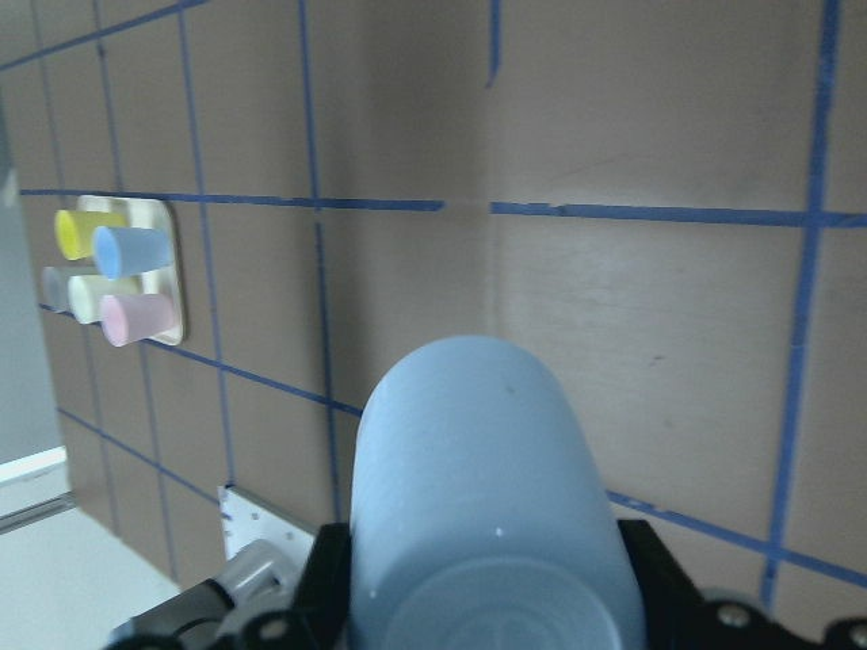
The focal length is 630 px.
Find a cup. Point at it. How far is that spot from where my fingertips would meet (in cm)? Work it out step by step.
Where the fingertips would meet: pixel (482, 553), depth ~ 16.0 cm
Cup: pixel (73, 226), depth ~ 94.0 cm
Forward = object depth - fingertip depth = 94.0 - 16.0 = 78.0 cm
Right of the fingertips ~ -55.3 cm
Down from the fingertips ~ -20.8 cm
Straight-line distance = sqrt(forward**2 + right**2 + down**2) = sqrt(78.0**2 + (-55.3)**2 + (-20.8)**2) = 97.9 cm
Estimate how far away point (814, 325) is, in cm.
41.2
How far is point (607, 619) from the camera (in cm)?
12.0
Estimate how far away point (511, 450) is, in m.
0.142
